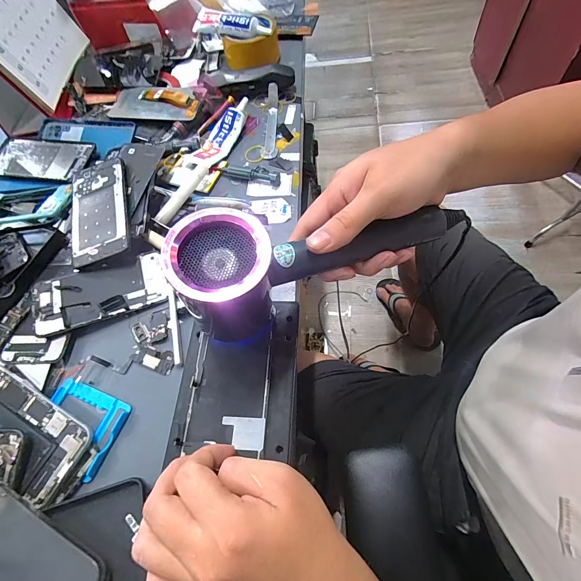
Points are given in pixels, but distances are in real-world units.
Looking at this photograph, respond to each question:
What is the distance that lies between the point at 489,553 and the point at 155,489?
1.512ft

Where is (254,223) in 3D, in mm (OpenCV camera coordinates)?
(-26, -48, 234)

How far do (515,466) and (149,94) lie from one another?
670mm

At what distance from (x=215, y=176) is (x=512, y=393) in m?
0.434

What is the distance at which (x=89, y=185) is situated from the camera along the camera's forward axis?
0.420 m

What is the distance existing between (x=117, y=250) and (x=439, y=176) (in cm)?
34.2

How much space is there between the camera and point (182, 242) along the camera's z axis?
22.9cm

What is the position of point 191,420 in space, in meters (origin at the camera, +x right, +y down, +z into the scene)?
(-0.090, 0.118, 0.293)

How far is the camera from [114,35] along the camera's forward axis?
610 millimetres

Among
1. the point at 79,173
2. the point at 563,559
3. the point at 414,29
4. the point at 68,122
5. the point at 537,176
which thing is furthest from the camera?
the point at 414,29

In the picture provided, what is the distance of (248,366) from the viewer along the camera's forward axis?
12.04 inches

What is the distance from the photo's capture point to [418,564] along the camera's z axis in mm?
331

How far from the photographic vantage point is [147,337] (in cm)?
34.9

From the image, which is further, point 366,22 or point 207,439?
point 366,22

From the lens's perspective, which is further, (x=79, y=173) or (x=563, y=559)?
(x=79, y=173)

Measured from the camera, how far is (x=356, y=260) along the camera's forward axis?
278 millimetres

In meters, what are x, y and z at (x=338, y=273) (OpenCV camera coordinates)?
(0.041, -0.015, 0.276)

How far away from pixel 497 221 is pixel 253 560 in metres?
1.304

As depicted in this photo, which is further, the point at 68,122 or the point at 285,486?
the point at 68,122

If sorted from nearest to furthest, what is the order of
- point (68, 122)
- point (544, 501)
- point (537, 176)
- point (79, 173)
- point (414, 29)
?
point (544, 501) < point (537, 176) < point (79, 173) < point (68, 122) < point (414, 29)

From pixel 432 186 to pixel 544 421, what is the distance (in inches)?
8.31

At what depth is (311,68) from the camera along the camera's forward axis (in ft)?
5.854

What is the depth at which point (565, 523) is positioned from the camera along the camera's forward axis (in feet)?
0.689
